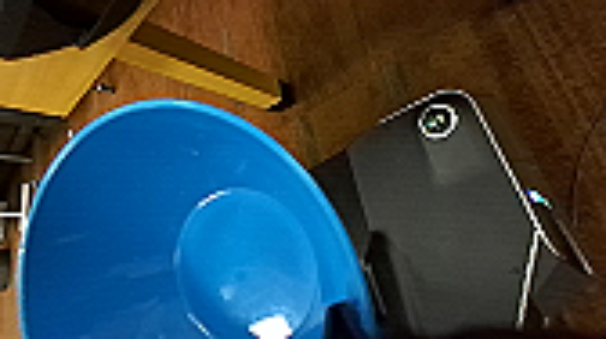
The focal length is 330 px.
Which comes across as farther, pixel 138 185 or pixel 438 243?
pixel 438 243

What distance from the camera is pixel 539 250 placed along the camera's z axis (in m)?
0.400

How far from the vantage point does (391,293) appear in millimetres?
504

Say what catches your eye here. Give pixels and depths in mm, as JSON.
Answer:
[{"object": "bright blue bowl", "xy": [185, 232], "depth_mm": 194}]

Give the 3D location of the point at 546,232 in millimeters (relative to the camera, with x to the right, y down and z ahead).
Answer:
(299, 77, 399)

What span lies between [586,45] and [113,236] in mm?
836

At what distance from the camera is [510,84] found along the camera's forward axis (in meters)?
0.702

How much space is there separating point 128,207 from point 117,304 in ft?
0.169

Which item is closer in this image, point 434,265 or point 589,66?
point 434,265

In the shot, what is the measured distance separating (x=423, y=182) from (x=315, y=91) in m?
0.616

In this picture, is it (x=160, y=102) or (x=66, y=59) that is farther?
(x=66, y=59)

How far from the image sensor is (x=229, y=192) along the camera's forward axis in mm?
188

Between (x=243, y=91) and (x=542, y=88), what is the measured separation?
0.720m

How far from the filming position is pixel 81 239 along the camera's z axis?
6.68 inches

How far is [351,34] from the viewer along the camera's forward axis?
38.27 inches

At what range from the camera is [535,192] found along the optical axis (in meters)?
0.450

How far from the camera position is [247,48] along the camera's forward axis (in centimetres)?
129.3

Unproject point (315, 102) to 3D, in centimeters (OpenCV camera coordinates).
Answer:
(4.2, -21.4, 104.0)
